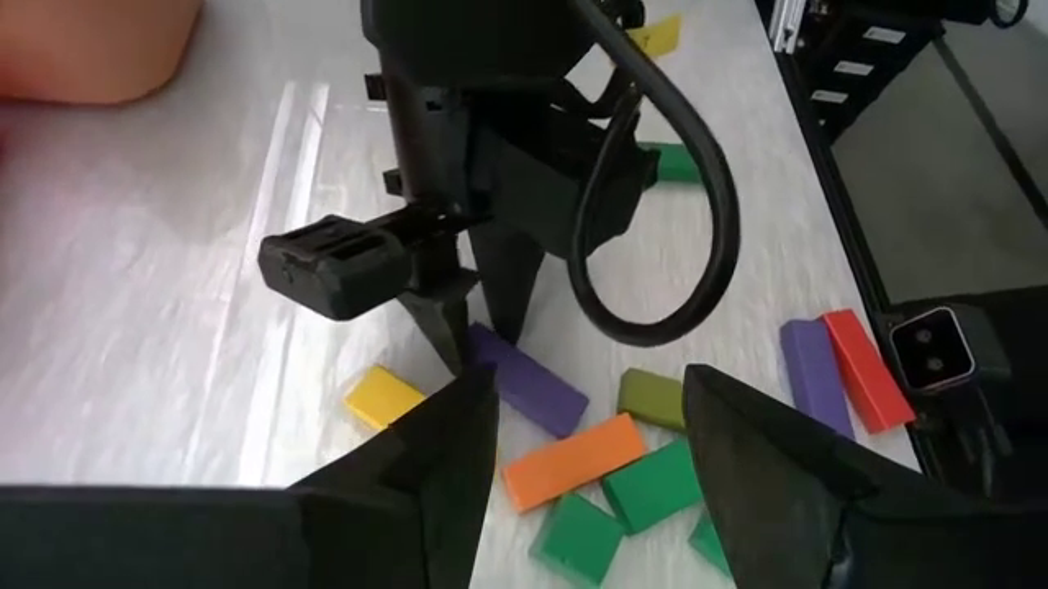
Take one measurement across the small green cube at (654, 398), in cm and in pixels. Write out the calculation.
Real size ≈ 2.5 cm
Opposite edges: (648, 421), (661, 377)
Size in pixels = sqrt((661 - 648)^2 + (421 - 377)^2) = 46 px
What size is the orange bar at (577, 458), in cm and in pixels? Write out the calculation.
Real size ≈ 7.4 cm
Opposite edges: (507, 491), (638, 431)
Size in pixels = sqrt((638 - 507)^2 + (491 - 431)^2) = 144 px
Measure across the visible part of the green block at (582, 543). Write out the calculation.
Real size ≈ 3.4 cm
Opposite edges: (545, 519), (611, 562)
Size in pixels = sqrt((611 - 545)^2 + (562 - 519)^2) = 79 px
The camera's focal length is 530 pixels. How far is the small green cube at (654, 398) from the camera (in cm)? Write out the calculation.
Distance from the camera = focal length * real size / size in pixels = 530 * 2.5 / 46 = 28.8 cm
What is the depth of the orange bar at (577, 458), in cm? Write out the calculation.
Distance from the camera = focal length * real size / size in pixels = 530 * 7.4 / 144 = 27.2 cm
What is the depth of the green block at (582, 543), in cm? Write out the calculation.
Distance from the camera = focal length * real size / size in pixels = 530 * 3.4 / 79 = 22.8 cm
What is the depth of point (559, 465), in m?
0.261
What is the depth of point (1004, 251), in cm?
165.3
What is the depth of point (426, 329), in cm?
25.7
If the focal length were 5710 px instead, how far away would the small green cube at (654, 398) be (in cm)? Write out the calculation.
Distance from the camera = focal length * real size / size in pixels = 5710 * 2.5 / 46 = 310.3 cm
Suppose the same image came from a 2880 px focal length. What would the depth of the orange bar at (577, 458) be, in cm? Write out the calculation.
Distance from the camera = focal length * real size / size in pixels = 2880 * 7.4 / 144 = 148.0 cm
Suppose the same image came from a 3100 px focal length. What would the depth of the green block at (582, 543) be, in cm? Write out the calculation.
Distance from the camera = focal length * real size / size in pixels = 3100 * 3.4 / 79 = 133.4 cm
